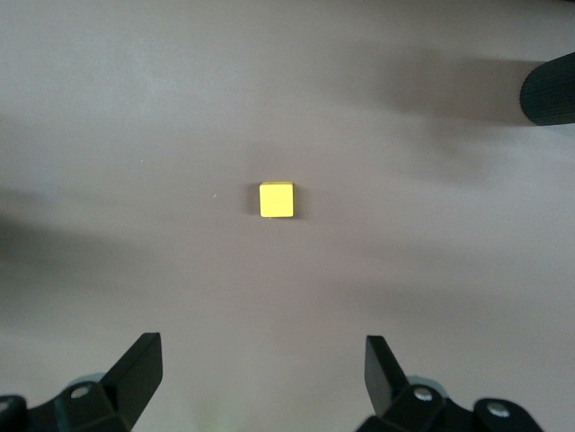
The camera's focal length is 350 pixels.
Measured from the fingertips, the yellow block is 37 cm away.
